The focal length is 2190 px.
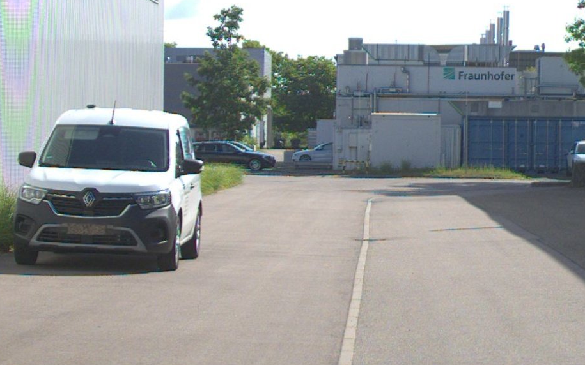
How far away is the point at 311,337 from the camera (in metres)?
17.3

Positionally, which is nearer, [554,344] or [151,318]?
[554,344]

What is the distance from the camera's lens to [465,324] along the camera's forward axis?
60.4 ft

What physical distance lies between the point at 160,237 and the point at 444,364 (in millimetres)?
8868

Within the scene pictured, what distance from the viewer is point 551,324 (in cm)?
1814

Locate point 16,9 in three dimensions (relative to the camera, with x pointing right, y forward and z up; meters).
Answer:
(-5.04, 40.33, 3.14)

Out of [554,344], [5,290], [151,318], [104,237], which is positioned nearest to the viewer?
[554,344]

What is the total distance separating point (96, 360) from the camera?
15.2m

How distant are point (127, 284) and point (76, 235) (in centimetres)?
209

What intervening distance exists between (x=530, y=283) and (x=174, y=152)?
5.47 metres

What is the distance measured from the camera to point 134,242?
23820 mm

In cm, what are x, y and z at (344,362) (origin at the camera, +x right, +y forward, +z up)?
(37, 1576, -128)

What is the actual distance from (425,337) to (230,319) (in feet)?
6.77

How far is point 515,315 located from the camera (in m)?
19.1

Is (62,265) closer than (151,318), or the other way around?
(151,318)

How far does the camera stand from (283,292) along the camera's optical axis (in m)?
21.9

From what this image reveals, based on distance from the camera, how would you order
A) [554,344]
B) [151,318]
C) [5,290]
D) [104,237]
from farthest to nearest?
[104,237], [5,290], [151,318], [554,344]

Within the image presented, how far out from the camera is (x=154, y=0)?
204ft

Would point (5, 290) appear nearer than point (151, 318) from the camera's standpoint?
No

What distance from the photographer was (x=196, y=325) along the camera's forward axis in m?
18.0

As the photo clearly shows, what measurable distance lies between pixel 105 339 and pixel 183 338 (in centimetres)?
66

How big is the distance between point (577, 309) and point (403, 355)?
3666 mm

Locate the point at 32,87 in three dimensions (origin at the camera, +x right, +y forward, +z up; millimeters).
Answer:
(-4965, 42209, 1803)
